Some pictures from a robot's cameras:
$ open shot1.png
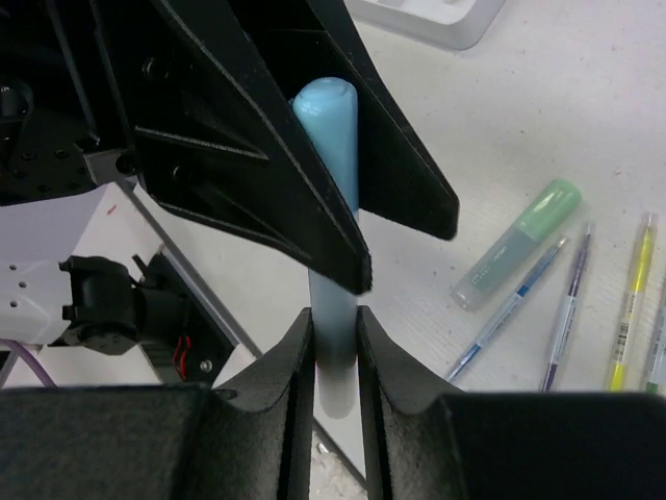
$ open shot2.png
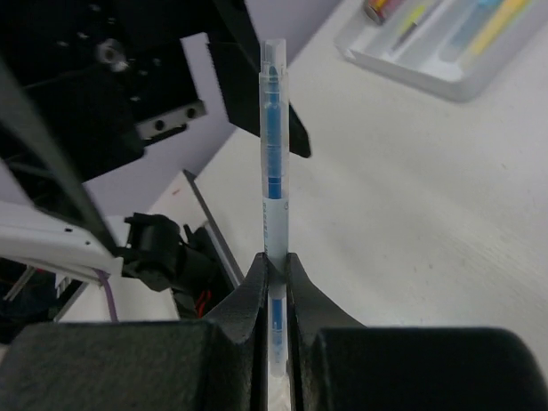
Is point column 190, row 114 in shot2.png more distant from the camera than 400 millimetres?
no

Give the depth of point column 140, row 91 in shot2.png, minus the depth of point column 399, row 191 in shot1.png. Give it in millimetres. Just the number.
77

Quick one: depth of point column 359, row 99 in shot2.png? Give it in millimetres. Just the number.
513

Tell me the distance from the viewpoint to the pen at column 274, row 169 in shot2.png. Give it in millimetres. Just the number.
126

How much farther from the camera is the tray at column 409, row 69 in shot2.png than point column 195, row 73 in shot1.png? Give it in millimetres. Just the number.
332

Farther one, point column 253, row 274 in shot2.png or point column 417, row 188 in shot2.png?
point column 417, row 188 in shot2.png

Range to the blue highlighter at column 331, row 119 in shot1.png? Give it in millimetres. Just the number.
92

